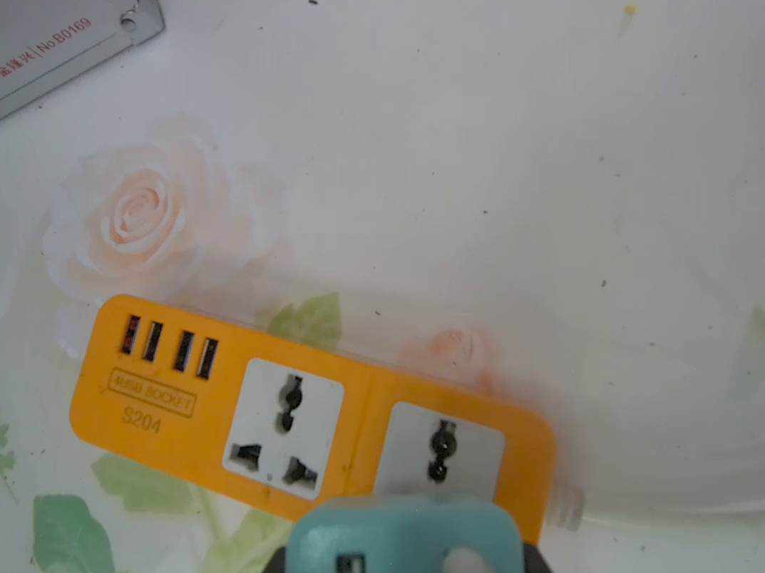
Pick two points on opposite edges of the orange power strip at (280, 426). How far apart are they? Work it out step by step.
Real size ≈ 15.7 cm
Opposite edges: (80, 370), (547, 502)
Size in the image = √((547 − 80)² + (502 − 370)²) = 485 px
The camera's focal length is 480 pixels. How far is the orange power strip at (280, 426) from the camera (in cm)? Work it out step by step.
Depth = focal length × real size ÷ size in the image = 480 × 15.7 ÷ 485 = 15.5 cm
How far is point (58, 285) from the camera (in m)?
0.209
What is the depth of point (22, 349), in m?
0.208
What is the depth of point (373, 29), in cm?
20.0
